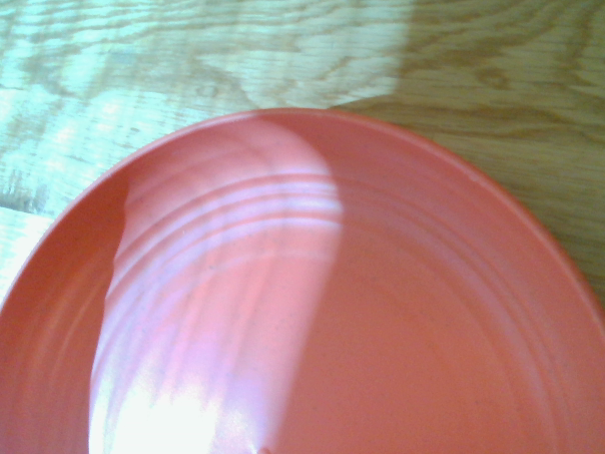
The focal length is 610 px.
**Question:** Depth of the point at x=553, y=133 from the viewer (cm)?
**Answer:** ~17.2 cm

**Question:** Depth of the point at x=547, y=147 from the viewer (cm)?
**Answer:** ~17.2 cm

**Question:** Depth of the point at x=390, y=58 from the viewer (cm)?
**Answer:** ~19.5 cm

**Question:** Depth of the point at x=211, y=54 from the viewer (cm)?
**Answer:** ~22.1 cm

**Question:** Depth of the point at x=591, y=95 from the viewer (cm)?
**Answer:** ~17.0 cm

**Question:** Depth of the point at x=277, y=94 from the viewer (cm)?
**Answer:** ~20.8 cm

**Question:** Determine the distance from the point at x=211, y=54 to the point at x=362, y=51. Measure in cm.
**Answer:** ~5.7 cm

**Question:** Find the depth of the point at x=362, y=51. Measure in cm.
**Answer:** ~19.9 cm

